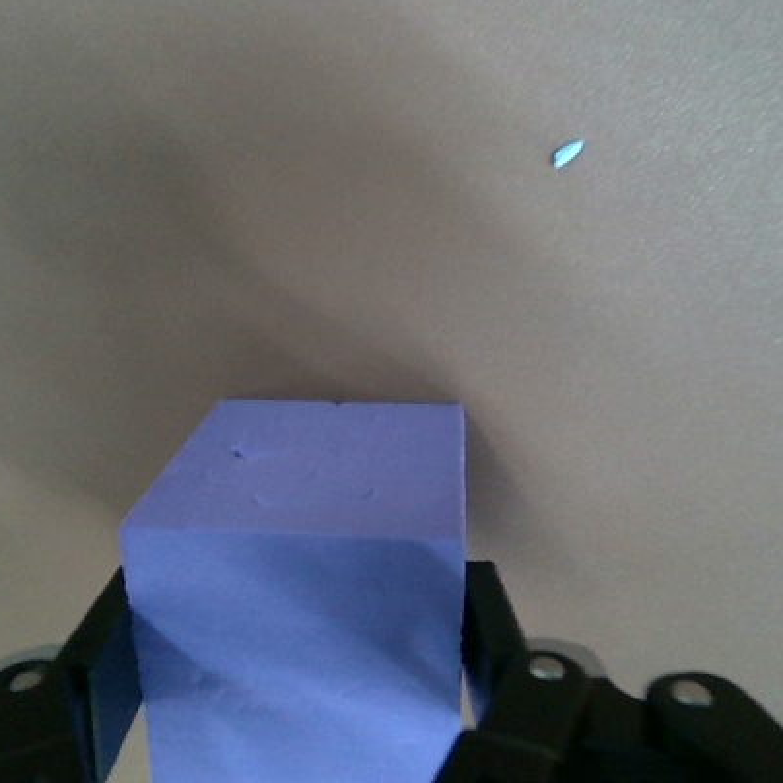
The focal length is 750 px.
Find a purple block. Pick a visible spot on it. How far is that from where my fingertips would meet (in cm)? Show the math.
Where the fingertips would meet: pixel (307, 593), depth ≈ 16.4 cm
Purple block: pixel (294, 548), depth ≈ 11.9 cm
Forward = object depth - fingertip depth = 11.9 - 16.4 = -4.5 cm
Right of the fingertips ≈ 0.1 cm
Down from the fingertips ≈ -2.3 cm
Total distance = √(forward² + right² + down²) = √((-4.5)² + 0.1² + (-2.3)²) = 5.1 cm
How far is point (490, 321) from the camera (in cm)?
16.7
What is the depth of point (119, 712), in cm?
13.0
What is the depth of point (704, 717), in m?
0.099
